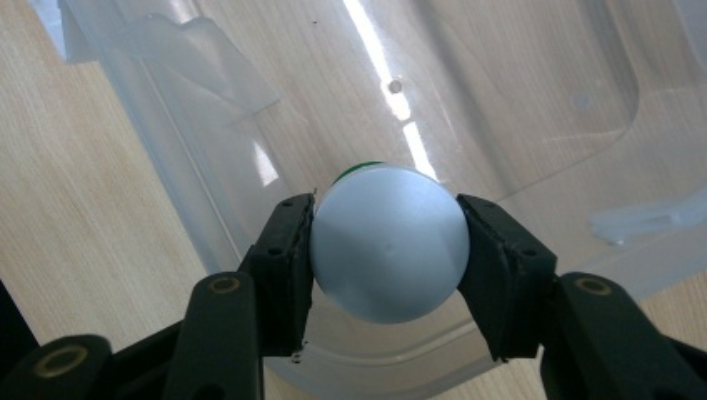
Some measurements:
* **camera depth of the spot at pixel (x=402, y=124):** 0.18 m
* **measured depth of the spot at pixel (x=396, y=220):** 0.08 m
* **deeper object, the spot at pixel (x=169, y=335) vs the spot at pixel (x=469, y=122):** the spot at pixel (x=469, y=122)
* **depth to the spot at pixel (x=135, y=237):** 0.18 m
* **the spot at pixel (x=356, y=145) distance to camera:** 0.18 m
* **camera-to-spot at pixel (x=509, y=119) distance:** 0.18 m
